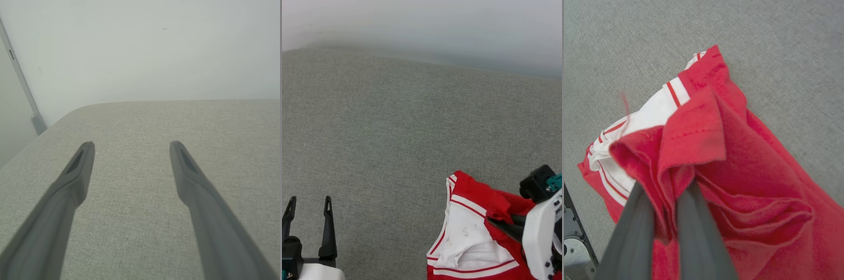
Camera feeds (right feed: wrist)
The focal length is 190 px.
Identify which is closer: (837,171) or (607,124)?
(837,171)

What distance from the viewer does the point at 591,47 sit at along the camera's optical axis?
0.787 ft

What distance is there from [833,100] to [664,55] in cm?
17.5

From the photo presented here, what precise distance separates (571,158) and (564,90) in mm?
104

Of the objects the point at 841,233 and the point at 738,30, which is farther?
the point at 738,30

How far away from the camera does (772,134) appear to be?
180 millimetres

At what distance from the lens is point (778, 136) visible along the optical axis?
18.3 cm

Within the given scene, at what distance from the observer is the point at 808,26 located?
21.8 cm

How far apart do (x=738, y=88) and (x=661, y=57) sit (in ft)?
0.342

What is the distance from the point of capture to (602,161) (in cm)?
18.0

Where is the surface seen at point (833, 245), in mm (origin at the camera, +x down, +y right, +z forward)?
(78, 94, 157)

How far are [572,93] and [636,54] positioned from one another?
0.105 metres

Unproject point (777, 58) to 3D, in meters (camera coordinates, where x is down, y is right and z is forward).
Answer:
(-0.081, 0.072, 0.206)

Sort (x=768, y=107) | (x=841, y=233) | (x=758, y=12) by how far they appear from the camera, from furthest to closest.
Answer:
(x=758, y=12), (x=768, y=107), (x=841, y=233)

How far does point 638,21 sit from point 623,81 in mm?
93

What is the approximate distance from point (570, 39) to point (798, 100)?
1.031ft

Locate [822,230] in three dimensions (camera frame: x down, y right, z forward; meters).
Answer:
(0.069, 0.088, 0.161)

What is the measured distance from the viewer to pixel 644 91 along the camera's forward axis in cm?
21.1

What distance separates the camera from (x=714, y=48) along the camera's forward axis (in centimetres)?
18.3

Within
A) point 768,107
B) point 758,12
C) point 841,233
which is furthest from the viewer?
point 758,12

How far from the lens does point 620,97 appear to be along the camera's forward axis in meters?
0.214

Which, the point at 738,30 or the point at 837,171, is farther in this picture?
the point at 738,30

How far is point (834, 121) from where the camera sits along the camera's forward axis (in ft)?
0.605
